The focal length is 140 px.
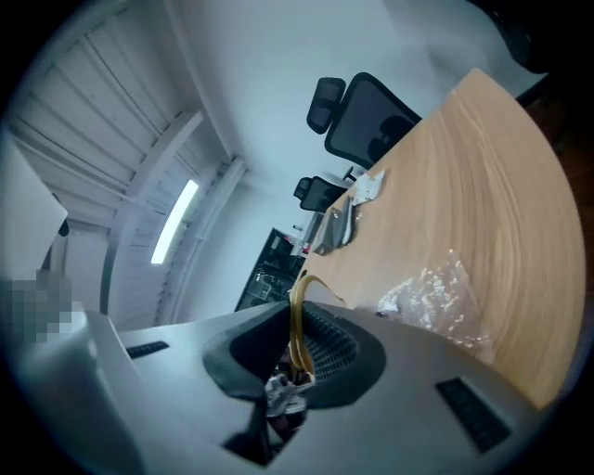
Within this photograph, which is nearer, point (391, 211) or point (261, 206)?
point (391, 211)

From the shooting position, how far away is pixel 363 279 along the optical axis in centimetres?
32.6

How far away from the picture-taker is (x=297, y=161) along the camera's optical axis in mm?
1966

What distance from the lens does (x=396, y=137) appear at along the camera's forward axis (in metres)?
0.59

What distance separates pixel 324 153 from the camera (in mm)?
1605

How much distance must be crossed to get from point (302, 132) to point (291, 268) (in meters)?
2.50

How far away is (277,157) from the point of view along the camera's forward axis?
6.694 ft

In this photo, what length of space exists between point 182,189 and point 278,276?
2.43 m

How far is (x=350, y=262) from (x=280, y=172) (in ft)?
7.79

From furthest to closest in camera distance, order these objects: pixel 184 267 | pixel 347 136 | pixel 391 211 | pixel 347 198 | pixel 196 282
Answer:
pixel 196 282, pixel 184 267, pixel 347 136, pixel 347 198, pixel 391 211

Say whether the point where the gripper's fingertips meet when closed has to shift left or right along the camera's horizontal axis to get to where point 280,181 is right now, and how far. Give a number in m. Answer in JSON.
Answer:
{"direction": "left", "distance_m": 0.319}

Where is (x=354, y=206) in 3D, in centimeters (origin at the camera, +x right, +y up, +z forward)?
(24.9, 12.6, 58.1)

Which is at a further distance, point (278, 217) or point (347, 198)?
point (278, 217)

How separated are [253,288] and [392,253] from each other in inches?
128.62

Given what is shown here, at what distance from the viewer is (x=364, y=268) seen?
0.35 m

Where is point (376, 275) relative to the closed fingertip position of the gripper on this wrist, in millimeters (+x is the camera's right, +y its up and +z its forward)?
(187, -37, 182)

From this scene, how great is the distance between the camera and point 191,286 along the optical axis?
2688 mm

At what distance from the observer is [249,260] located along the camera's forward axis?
299.0 cm

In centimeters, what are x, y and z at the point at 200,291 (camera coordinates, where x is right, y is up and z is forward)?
(-218.4, -129.0, 271.6)

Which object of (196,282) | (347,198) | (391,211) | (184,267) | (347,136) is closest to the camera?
(391,211)

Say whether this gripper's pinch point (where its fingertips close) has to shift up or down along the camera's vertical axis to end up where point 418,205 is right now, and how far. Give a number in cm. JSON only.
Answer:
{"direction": "up", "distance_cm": 11.5}

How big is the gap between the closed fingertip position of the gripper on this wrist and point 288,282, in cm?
322.6

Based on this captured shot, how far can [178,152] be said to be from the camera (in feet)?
5.19

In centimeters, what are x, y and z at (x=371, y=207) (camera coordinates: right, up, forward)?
(25.7, 9.6, 44.5)

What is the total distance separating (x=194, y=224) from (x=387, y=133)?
3.02 metres

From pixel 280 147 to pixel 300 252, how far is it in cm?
158.9
